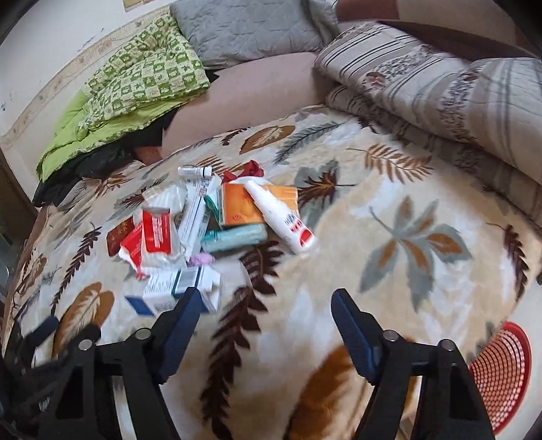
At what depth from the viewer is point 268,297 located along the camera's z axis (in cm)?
20.5

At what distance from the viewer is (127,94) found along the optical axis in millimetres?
455

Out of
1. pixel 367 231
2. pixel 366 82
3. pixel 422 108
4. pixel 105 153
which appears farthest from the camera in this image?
pixel 105 153

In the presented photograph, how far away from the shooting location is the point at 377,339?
2.65 inches

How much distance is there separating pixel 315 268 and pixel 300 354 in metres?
0.092

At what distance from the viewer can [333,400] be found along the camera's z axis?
0.126 meters

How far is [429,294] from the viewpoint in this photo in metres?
0.167

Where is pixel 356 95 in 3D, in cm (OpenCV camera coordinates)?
(24.5, -36.0, 51.5)

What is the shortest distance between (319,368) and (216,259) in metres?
0.173

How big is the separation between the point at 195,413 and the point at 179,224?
223 mm

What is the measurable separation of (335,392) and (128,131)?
0.743 m

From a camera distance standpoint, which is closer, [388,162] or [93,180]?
[388,162]

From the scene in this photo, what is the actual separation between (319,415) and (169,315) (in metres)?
0.149

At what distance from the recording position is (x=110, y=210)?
1.359 feet

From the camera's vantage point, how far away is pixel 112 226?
14.17 inches

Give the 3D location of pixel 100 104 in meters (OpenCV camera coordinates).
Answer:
(-0.562, -0.400, 0.481)

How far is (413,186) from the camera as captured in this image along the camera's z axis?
0.283m

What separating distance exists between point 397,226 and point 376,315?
0.122 metres

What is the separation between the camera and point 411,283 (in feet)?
0.596

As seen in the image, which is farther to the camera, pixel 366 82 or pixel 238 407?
pixel 366 82

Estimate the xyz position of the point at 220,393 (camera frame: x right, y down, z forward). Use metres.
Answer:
(-0.044, 0.150, 0.140)

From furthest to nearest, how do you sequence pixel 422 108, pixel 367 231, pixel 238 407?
pixel 422 108
pixel 367 231
pixel 238 407
